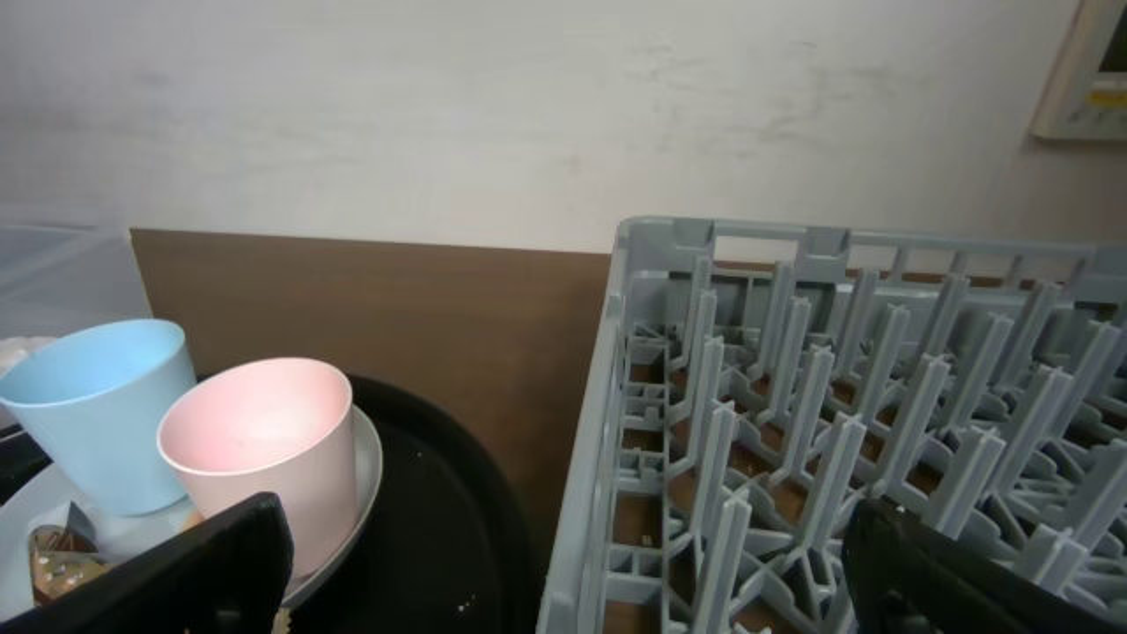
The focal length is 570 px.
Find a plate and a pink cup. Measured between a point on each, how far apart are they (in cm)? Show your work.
Plate: at (131, 536), depth ~ 29.1 cm
Pink cup: at (256, 430), depth ~ 27.5 cm
Difference across the image ~ 9.3 cm
Depth difference = 29.1 - 27.5 = 1.6 cm
Distance = sqrt(difference across the image**2 + depth difference**2) = sqrt(9.3**2 + 1.6**2) = 9.4 cm
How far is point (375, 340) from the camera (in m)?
0.472
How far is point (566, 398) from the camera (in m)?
0.403
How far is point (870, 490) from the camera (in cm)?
30.8
